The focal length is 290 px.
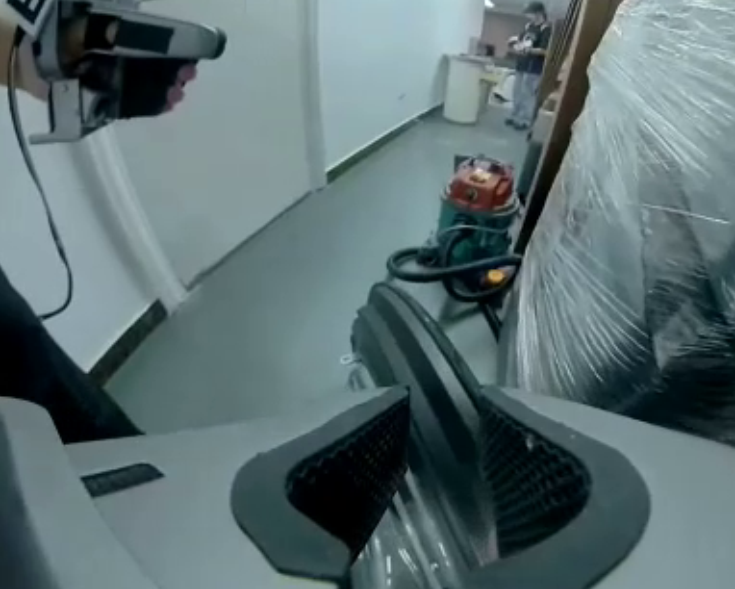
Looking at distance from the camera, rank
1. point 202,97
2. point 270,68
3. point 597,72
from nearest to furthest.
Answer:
point 597,72
point 202,97
point 270,68

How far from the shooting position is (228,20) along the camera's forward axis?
778 millimetres

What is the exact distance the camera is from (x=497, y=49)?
2.852 m

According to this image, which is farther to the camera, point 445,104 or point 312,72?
point 445,104

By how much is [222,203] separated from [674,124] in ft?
4.584

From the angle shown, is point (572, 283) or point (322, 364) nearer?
point (572, 283)

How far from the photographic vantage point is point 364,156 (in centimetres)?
201.7

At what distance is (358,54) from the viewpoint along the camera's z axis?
149.4 centimetres

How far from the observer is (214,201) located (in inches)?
44.69

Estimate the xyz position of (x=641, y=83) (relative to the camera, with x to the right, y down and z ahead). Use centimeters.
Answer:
(37.0, -28.9, 22.2)

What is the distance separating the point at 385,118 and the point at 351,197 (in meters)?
0.991

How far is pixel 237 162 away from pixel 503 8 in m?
4.123

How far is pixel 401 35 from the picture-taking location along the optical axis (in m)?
1.751

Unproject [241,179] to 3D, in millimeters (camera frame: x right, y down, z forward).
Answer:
(-569, -480, 1210)

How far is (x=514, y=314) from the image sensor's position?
75.6cm

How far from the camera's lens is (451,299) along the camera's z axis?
112.0 cm

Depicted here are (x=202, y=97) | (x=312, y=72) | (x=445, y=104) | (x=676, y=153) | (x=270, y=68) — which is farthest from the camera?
(x=445, y=104)

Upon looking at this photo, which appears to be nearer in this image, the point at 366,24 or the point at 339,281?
the point at 339,281

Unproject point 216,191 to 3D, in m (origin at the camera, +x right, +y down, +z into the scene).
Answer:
(-0.632, -0.397, 1.125)

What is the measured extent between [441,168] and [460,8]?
255.3 cm

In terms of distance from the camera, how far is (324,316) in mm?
1089

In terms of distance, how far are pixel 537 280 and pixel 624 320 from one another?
1.040ft

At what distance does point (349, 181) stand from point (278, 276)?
87.6 cm
